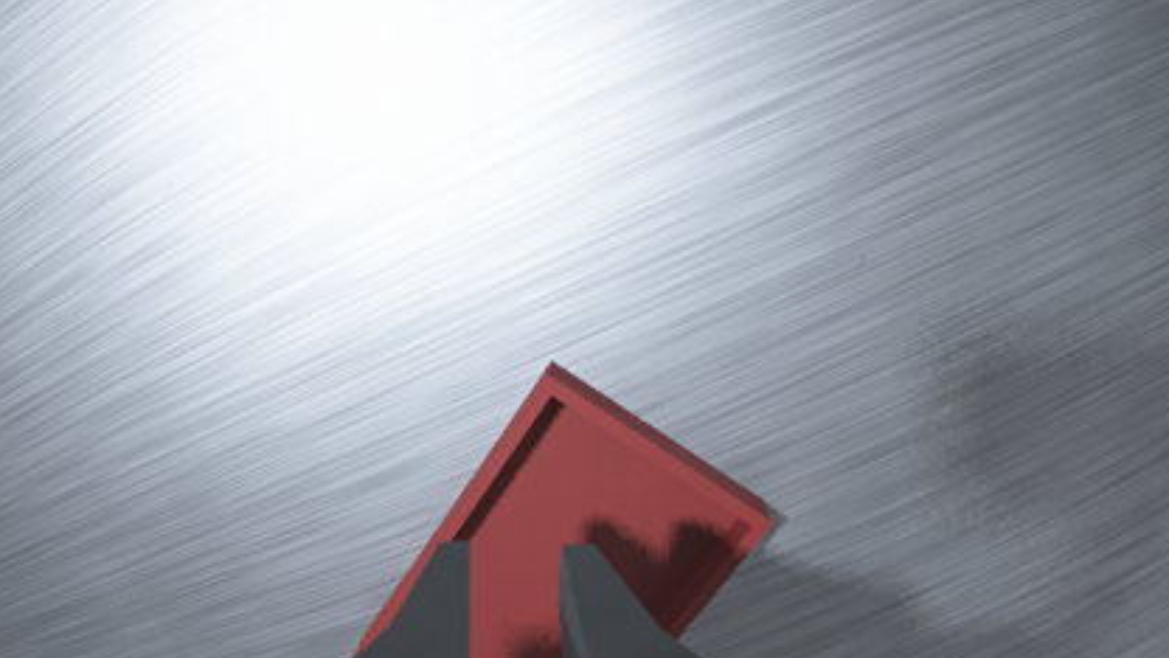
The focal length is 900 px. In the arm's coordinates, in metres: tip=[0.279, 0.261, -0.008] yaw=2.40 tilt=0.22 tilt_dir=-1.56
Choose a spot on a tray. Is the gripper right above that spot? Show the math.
Tray: at (580, 504)
Where the gripper would land: (543, 455)
Error right in the image ≈ 0.011 m
Error up in the image ≈ -0.013 m
Image right, in the arm's axes = (cos(yaw), sin(yaw)) = (cos(2.40), sin(2.40)) = (-0.737, 0.675)
Image up, in the arm's axes = (-sin(yaw), cos(yaw)) = (-0.675, -0.737)
Move = error right · image right + error up · image up = 0.011 · (-0.737, 0.675) + (-0.013) · (-0.675, -0.737) = (0.001, 0.017) m
Goal = tip + move = (0.279, 0.261) + (0.001, 0.017) = (0.280, 0.278) m
Length of the move = √(0.001² + 0.017²) = 0.017 m
Lined up (within 0.02 m)? 0.017 < 0.02, so yes
